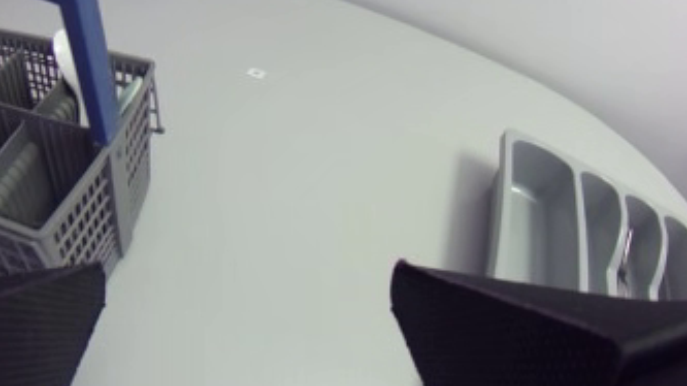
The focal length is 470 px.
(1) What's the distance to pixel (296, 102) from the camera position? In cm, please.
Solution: 48.0
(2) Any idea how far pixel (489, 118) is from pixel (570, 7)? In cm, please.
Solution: 24.5
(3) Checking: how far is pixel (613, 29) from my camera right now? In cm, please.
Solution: 60.5
